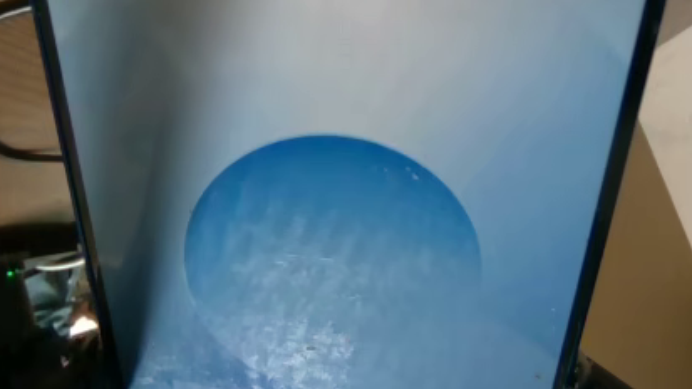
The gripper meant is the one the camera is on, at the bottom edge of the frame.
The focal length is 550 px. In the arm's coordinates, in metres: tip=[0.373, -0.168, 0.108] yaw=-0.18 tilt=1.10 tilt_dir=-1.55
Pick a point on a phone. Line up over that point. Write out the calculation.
Phone: pixel (346, 69)
Where the gripper would land: (335, 381)
Offset right in the image: about 0.019 m
Offset up in the image: about 0.027 m
Image right, in the arm's axes = (cos(yaw), sin(yaw)) = (cos(-0.18), sin(-0.18)) = (0.984, -0.179)
Image up, in the arm's axes = (-sin(yaw), cos(yaw)) = (0.179, 0.984)
Move = offset right * image right + offset up * image up = 0.019 * (0.984, -0.179) + 0.027 * (0.179, 0.984) = (0.024, 0.023) m
Target = tip + move = (0.373, -0.168) + (0.024, 0.023) = (0.397, -0.145) m
Distance to move = sqrt(0.024^2 + 0.023^2) = 0.033 m
Lined up before the move (within 0.02 m)? 0.033 >= 0.02, so no
